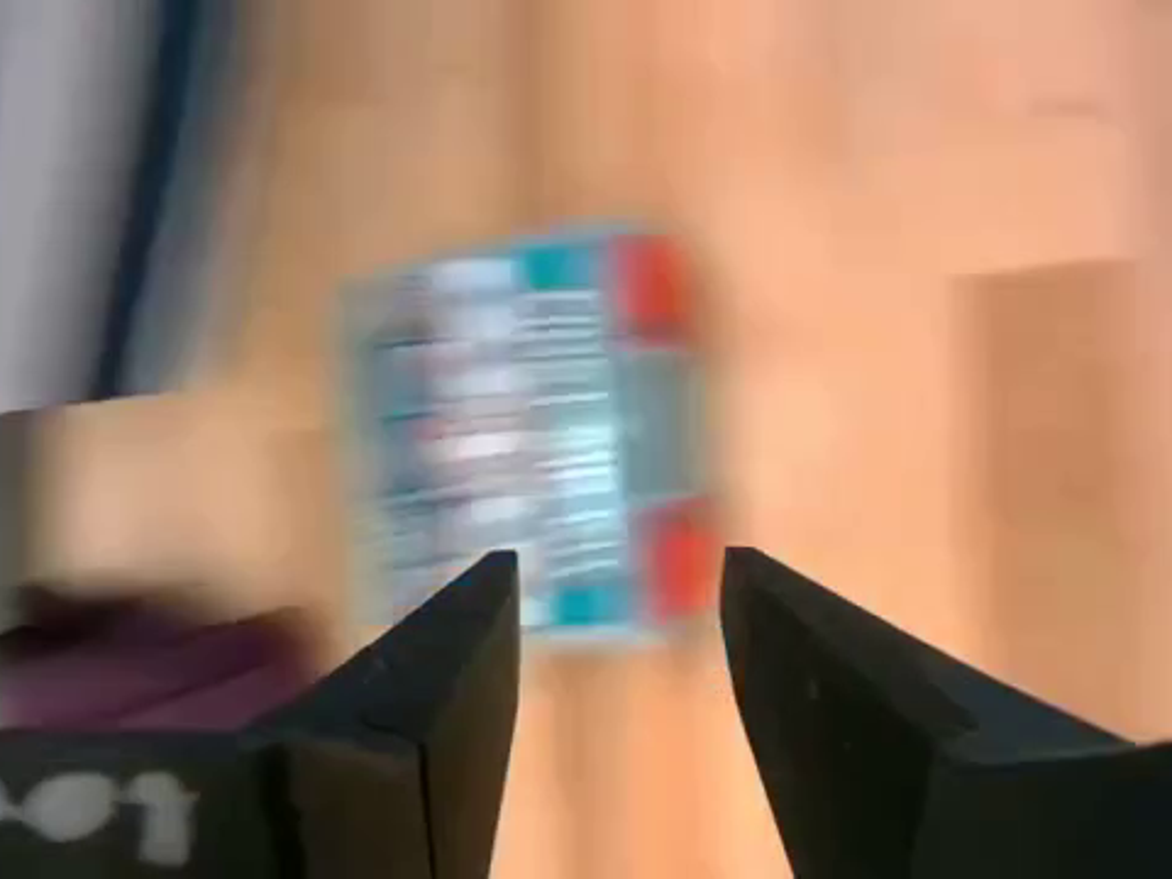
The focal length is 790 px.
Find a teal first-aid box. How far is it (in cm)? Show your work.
Pixel: (526, 423)
Opposite edges: (502, 245), (544, 631)
Span in the image = √((544 − 502)² + (631 − 245)²) = 388 px
Real span ≈ 14.1 cm
Depth = focal length × real span / span in the image = 790 × 14.1 / 388 = 28.7 cm
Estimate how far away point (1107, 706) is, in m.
0.254
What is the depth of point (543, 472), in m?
0.283
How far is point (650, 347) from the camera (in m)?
0.268
